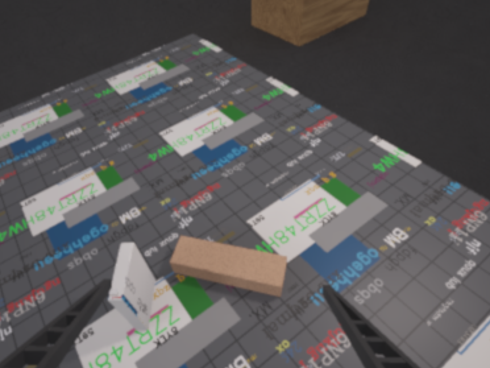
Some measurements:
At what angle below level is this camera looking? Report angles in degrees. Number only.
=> 48
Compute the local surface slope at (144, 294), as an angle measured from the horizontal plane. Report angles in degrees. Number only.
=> 90
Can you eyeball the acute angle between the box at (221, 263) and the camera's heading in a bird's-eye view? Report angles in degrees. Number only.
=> 76
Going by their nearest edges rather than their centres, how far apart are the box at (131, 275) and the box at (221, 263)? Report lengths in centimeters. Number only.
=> 1.9
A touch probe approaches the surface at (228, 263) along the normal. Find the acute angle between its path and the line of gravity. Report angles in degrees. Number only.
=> 0
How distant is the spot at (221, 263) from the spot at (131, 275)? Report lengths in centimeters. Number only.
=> 8.5
